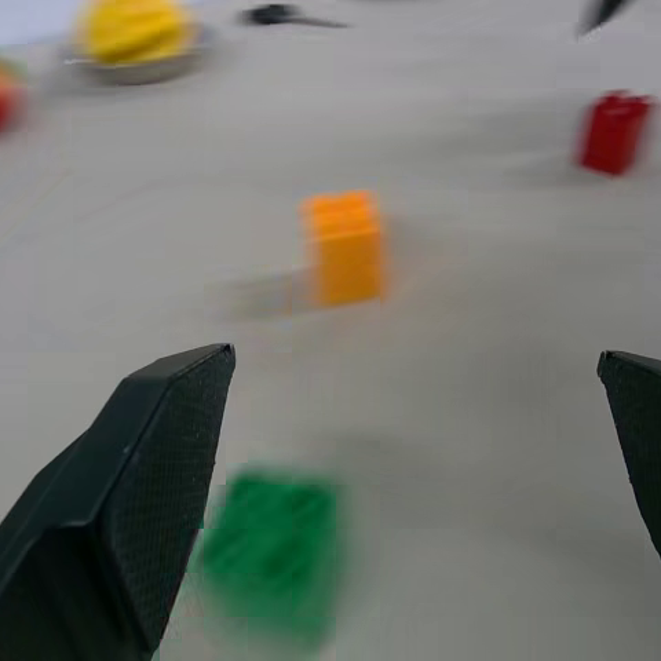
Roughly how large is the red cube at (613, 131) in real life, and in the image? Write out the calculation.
Physical size: about 4.9 cm
Endpoints: (601, 171), (626, 94)
Size in pixels = sqrt((626 - 601)^2 + (171 - 94)^2) = 81 px
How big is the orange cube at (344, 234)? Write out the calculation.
Physical size: about 5.1 cm
Endpoints: (341, 194), (351, 302)
Size in pixels = sqrt((351 - 341)^2 + (302 - 194)^2) = 108 px
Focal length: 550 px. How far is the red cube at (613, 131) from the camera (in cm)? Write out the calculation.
Distance = focal length * physical size / size in pixels = 550 * 4.9 / 81 = 33.3 cm
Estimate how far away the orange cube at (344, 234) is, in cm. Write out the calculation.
Distance = focal length * physical size / size in pixels = 550 * 5.1 / 108 = 26.0 cm
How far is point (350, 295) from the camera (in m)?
0.26
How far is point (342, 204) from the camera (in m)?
0.25
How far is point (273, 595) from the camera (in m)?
0.13
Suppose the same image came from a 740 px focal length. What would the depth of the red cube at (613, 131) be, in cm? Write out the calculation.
Distance = focal length * physical size / size in pixels = 740 * 4.9 / 81 = 44.8 cm
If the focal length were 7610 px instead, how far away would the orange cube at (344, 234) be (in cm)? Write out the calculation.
Distance = focal length * physical size / size in pixels = 7610 * 5.1 / 108 = 359.4 cm
